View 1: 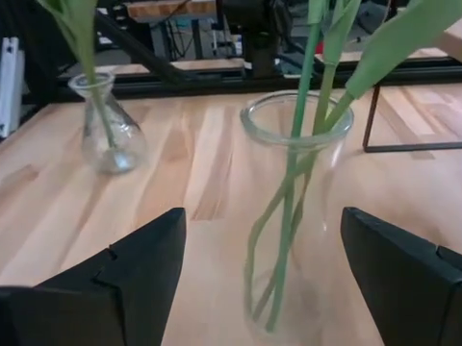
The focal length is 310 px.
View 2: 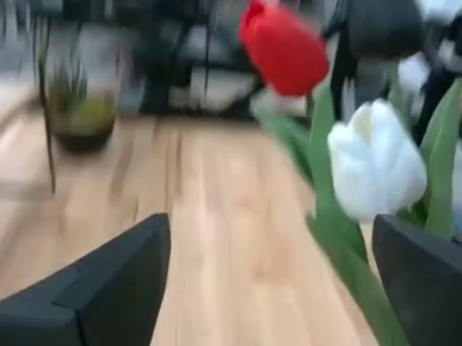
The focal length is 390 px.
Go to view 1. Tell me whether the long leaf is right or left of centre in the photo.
right
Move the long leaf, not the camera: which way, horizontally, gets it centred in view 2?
left
